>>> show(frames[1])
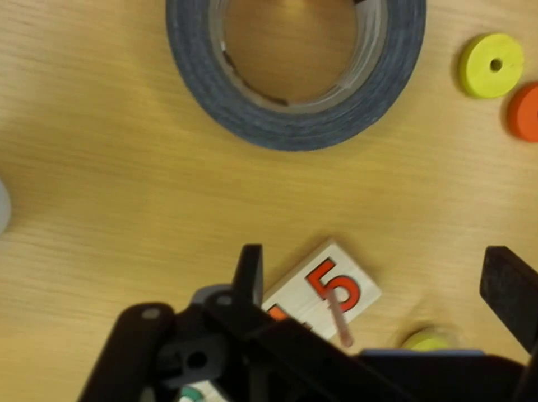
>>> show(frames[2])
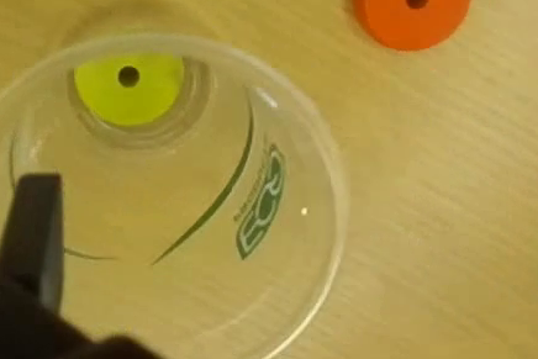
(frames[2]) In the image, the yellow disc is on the left.
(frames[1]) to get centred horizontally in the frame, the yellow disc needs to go left.
